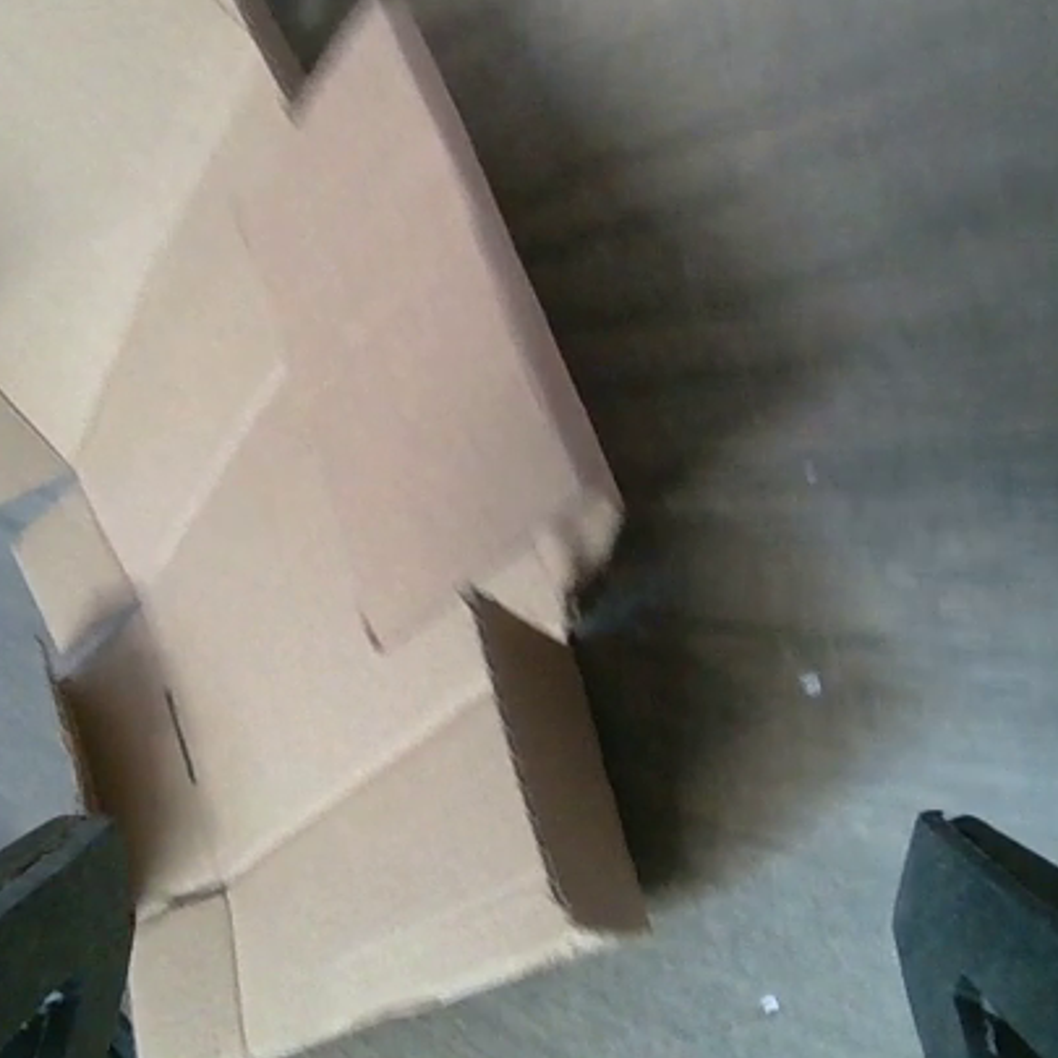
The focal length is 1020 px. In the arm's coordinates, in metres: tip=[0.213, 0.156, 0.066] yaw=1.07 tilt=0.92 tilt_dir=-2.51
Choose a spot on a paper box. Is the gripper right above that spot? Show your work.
Paper box: pixel (205, 296)
Where the gripper would land: (860, 745)
Error right in the image ≈ -0.177 m
Error up in the image ≈ 0.072 m
Image right, in the arm's axes = (cos(yaw), sin(yaw)) = (cos(1.07), sin(1.07)) = (0.480, 0.877)
Image up, in the arm's axes = (-sin(yaw), cos(yaw)) = (-0.877, 0.480)
Move = error right × image right + error up × image up = -0.177 × (0.480, 0.877) + 0.072 × (-0.877, 0.480) = (-0.148, -0.121) m
Target = tip + move = (0.213, 0.156) + (-0.148, -0.121) = (0.065, 0.035) m
Distance to move = √((-0.148)² + (-0.121)²) = 0.191 m
Lined up (within 0.02 m)? 0.191 ≥ 0.02, so no
